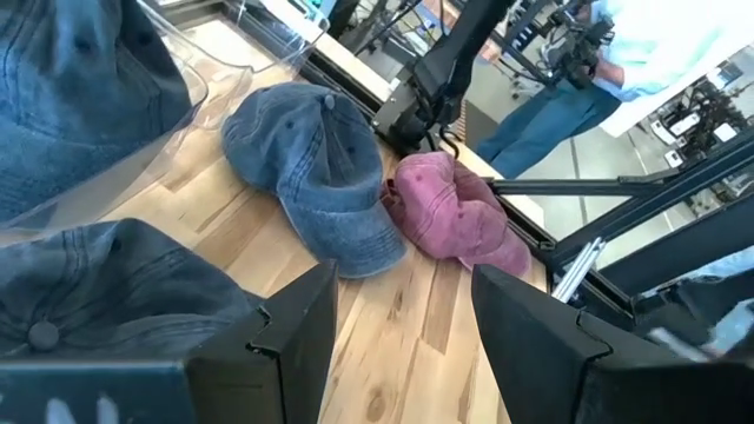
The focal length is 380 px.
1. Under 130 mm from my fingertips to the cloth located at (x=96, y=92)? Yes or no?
No.
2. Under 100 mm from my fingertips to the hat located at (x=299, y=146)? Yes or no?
No.
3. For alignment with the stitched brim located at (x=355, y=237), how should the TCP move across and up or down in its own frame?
Left: 40 mm; down: 121 mm.
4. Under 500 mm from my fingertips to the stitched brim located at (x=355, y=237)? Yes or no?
Yes.
